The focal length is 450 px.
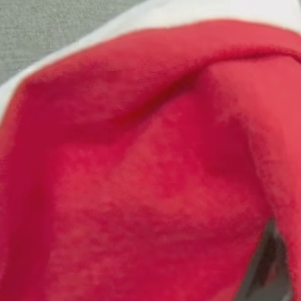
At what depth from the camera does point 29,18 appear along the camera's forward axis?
0.248m

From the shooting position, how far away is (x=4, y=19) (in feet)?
0.807

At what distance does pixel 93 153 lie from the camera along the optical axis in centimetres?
13.4

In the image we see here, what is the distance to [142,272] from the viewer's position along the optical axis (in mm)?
123
